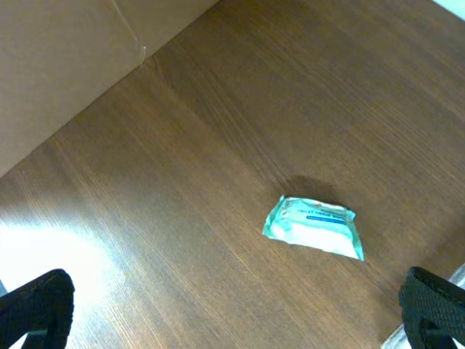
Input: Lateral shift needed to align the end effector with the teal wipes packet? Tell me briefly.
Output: Just about 7.8 centimeters right.
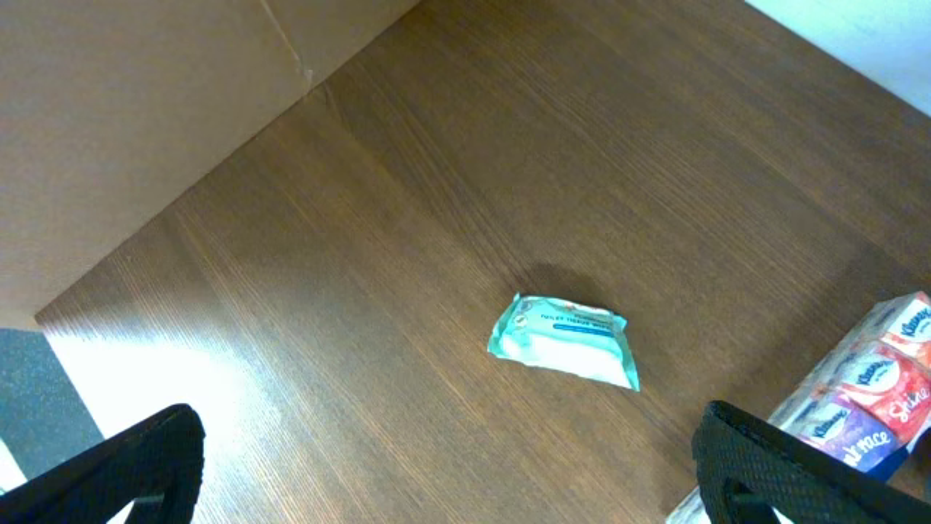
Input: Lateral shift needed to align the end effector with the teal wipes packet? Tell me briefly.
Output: Just about 7.7 centimeters right.
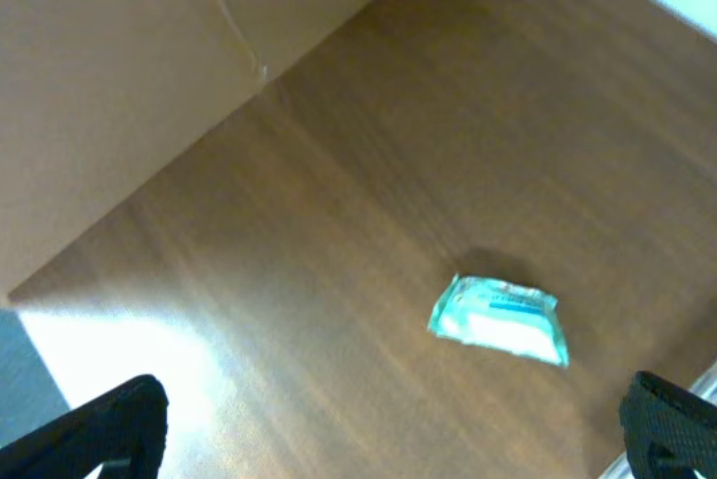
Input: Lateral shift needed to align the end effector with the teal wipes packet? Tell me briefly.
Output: Just about 7.5 centimeters right.
